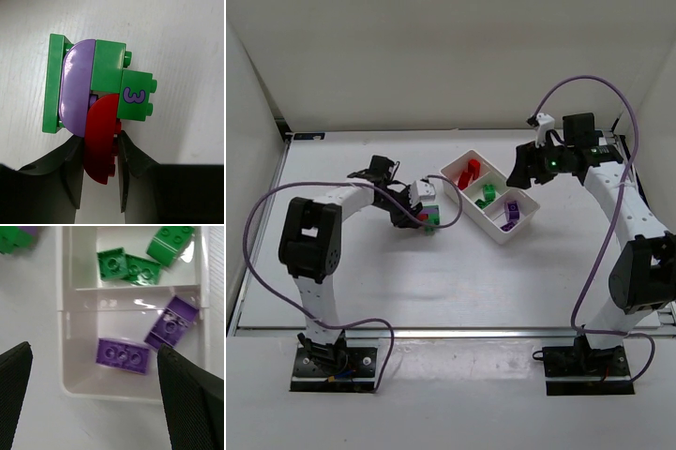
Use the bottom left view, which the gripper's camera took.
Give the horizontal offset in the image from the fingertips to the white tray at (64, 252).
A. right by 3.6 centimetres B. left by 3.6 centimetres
B.
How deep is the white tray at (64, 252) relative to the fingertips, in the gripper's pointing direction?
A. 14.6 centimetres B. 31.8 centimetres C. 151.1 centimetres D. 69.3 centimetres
A.
